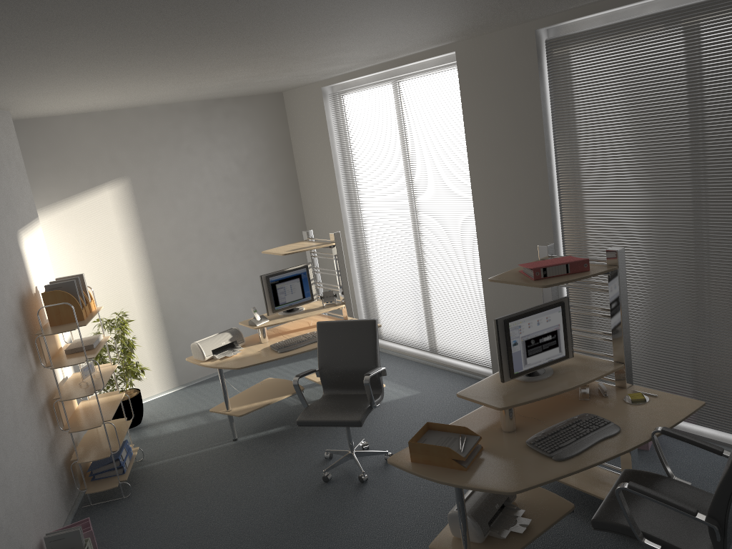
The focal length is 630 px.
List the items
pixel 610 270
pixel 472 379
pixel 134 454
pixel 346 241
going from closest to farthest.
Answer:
pixel 610 270, pixel 134 454, pixel 472 379, pixel 346 241

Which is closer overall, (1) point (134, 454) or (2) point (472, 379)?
(1) point (134, 454)

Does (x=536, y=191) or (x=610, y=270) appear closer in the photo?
(x=610, y=270)

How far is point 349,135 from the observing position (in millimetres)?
6896

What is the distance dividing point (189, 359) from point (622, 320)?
3.56m

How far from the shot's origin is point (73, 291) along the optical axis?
15.4 feet

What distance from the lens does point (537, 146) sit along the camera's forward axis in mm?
4784

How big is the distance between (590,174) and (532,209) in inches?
21.6

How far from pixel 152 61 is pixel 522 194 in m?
2.88

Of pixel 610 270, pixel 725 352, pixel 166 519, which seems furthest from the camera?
pixel 166 519

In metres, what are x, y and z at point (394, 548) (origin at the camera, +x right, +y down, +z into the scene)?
(0.17, 1.63, 3.76)

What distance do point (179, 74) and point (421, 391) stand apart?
11.2 ft

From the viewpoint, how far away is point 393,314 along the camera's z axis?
6.89 meters

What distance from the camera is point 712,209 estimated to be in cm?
396

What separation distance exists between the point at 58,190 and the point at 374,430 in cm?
375

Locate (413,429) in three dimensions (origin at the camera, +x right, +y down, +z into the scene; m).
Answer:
(0.39, 1.27, 5.17)

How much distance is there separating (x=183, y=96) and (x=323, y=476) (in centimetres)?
378

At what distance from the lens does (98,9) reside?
2.31m

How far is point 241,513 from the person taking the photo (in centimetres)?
437

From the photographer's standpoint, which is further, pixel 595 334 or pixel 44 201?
pixel 44 201

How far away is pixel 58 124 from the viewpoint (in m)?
6.00

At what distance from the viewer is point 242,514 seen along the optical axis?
436 centimetres

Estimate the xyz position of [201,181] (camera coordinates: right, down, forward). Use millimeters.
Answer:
(-1790, -1014, 6887)
